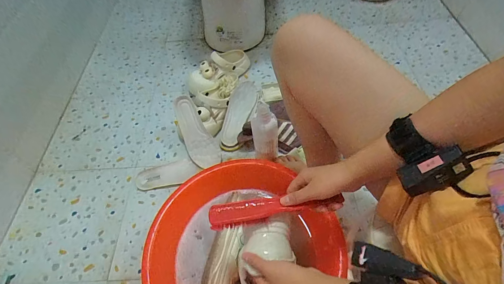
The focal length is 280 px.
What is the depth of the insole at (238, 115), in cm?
83.6
